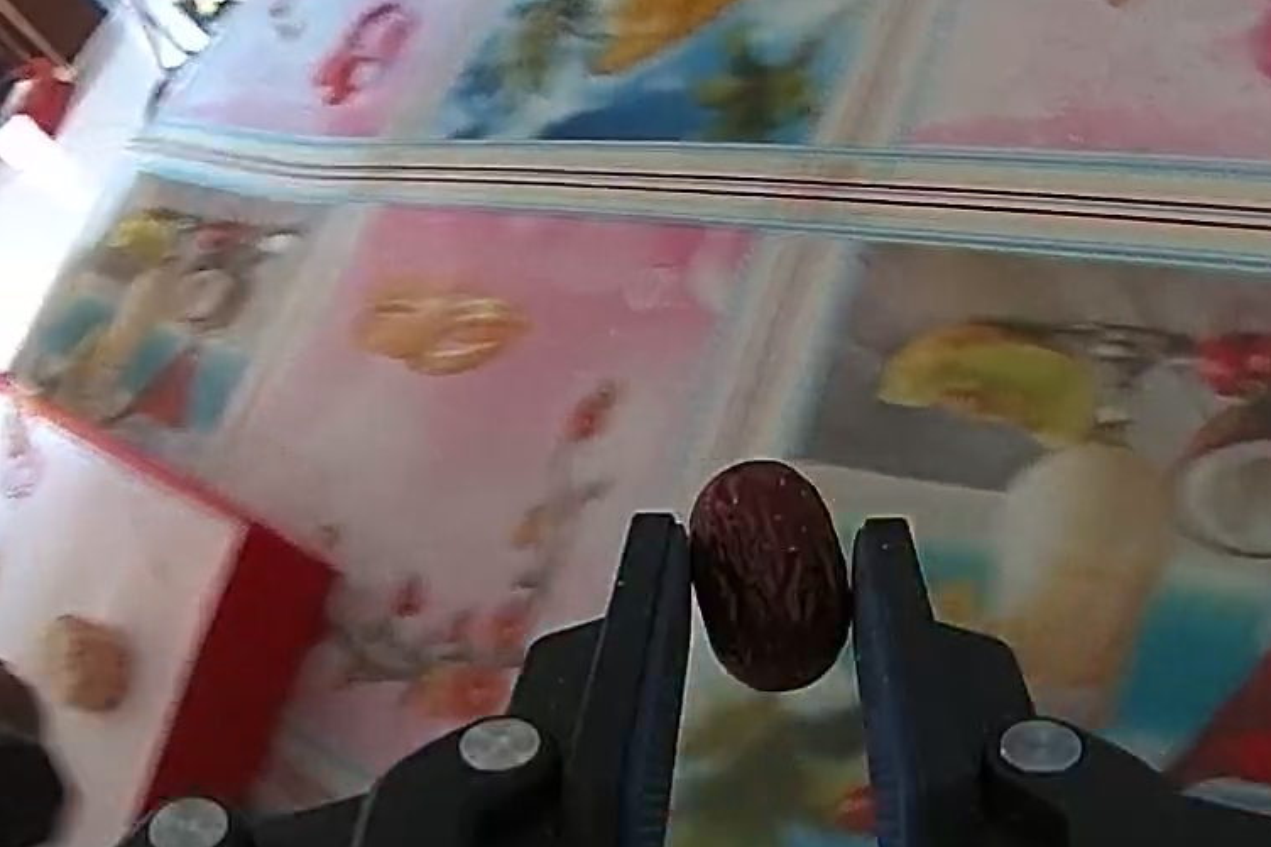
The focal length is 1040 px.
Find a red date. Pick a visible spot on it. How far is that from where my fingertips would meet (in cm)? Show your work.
Where the fingertips would meet: at (778, 562), depth ≈ 12.9 cm
Red date: at (771, 597), depth ≈ 11.5 cm
Forward = object depth − fingertip depth = 11.5 − 12.9 = -1.4 cm
Right of the fingertips ≈ -0.1 cm
Down from the fingertips ≈ 0.0 cm
Total distance = √(forward² + right² + down²) = √((-1.4)² + (-0.1)² + 0.0²) = 1.4 cm
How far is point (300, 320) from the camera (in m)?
0.246
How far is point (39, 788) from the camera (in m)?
0.105
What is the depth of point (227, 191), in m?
0.295
